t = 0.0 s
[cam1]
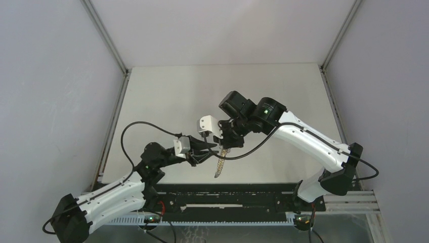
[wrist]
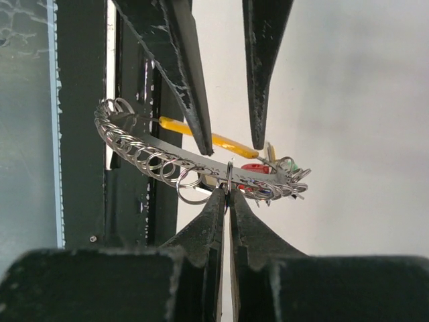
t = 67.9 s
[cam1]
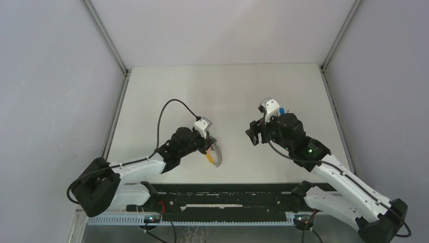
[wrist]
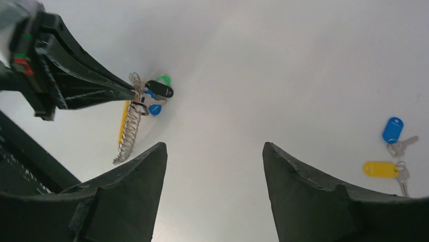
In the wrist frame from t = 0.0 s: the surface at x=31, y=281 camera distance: 0.033 m
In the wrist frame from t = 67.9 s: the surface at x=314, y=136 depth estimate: 0.355 m
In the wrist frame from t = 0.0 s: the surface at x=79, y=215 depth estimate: 0.413 m
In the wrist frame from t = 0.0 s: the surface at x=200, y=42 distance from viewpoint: 0.356 m
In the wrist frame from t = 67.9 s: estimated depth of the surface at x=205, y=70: 0.401 m
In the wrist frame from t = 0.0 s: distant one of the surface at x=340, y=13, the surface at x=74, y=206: the surface at x=74, y=206
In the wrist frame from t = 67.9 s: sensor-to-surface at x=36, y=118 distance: 0.398 m
